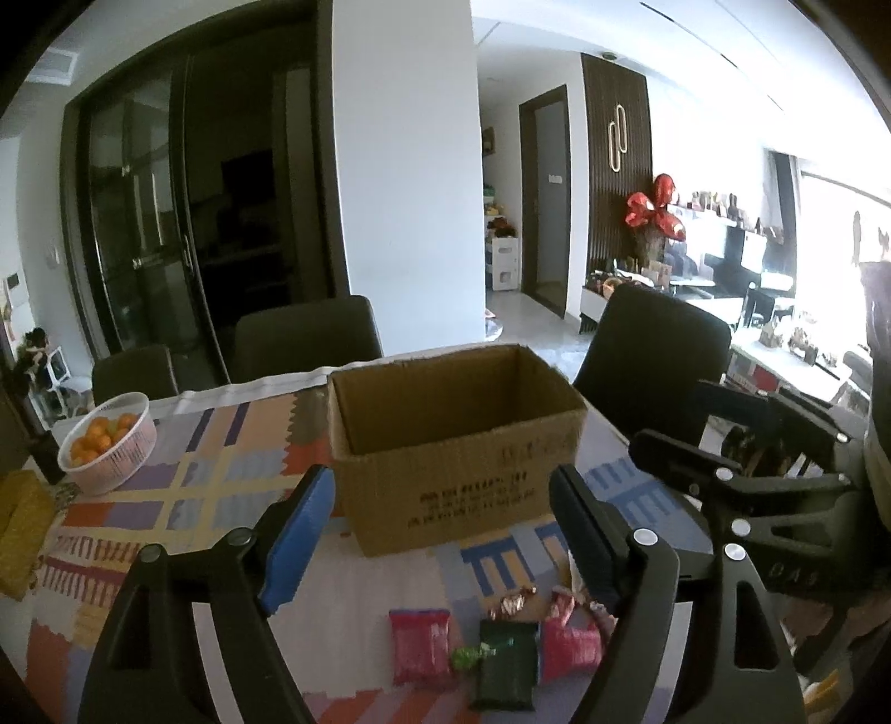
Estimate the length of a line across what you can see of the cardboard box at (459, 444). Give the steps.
True span ≈ 21.0 cm
Opposite edges: (443, 352), (475, 535)
Apparent span = √((475 - 443)² + (535 - 352)²) = 186 px
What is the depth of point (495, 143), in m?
3.389
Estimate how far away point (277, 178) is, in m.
1.275
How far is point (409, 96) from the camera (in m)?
1.034
